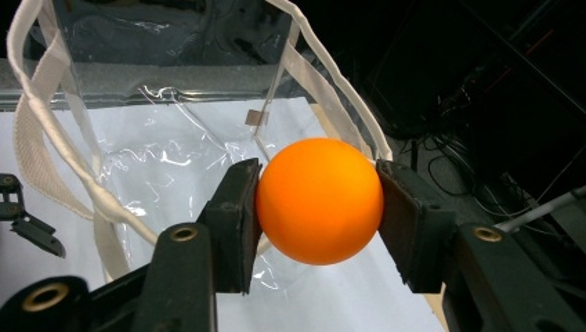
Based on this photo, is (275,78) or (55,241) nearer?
(55,241)

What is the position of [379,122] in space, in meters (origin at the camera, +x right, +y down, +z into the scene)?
(0.470, -0.237, 1.607)

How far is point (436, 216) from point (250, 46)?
0.33m

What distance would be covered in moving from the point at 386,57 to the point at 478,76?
1.896 ft

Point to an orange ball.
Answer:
(318, 201)

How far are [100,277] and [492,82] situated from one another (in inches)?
73.95

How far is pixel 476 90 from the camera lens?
1620 mm

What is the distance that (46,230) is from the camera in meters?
0.22

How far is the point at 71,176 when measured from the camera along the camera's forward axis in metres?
0.34

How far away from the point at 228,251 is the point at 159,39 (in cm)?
30.5

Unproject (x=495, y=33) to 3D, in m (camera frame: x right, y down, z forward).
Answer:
(0.631, -0.411, 0.921)

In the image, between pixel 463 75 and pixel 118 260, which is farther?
pixel 463 75

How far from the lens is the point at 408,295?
39.0 centimetres

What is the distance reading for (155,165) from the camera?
0.38m

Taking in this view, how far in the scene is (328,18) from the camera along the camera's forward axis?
1238mm

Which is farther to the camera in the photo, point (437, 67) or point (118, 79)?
point (437, 67)

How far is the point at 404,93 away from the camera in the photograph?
1.49 meters

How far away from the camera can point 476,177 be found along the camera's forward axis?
155.3cm
